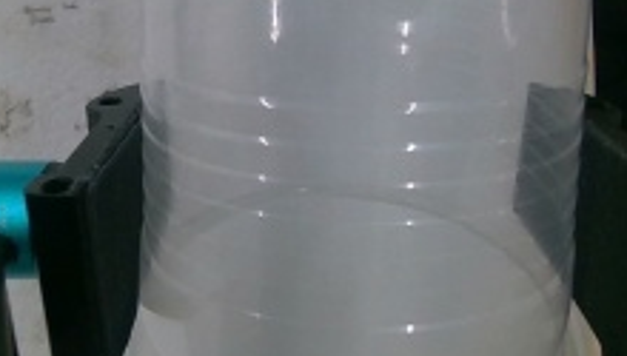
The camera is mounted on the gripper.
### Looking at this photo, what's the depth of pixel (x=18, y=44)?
0.179 m

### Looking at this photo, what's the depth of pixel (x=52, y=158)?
0.183 m

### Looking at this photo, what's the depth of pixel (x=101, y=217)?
0.079 m

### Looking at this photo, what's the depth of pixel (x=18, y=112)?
0.181 m

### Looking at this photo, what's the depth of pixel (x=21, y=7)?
0.177 m

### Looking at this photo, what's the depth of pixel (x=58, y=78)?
0.181 m

